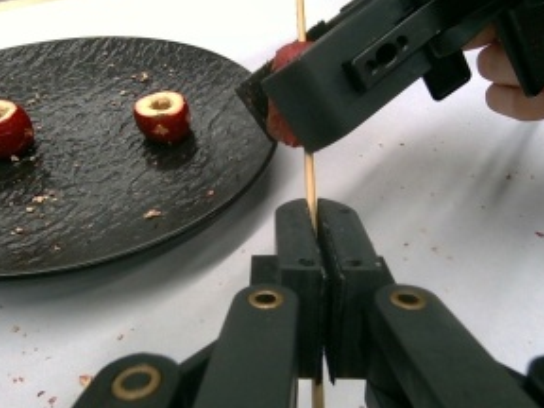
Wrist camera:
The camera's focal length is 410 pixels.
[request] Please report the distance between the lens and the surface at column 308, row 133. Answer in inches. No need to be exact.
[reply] 4
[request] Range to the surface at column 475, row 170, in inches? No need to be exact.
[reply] 9
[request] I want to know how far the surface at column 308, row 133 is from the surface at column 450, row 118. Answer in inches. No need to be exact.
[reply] 8
